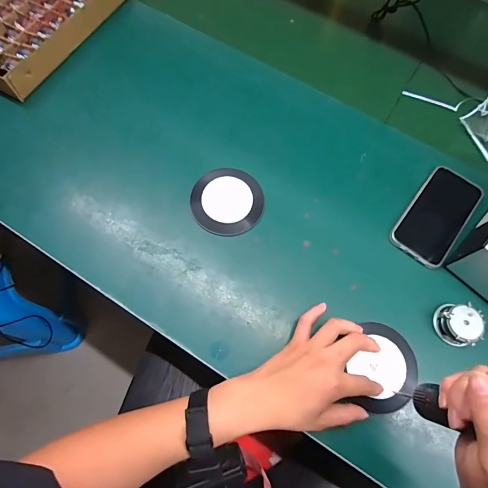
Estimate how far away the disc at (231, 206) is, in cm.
46.0
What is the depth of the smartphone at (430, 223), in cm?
46.0
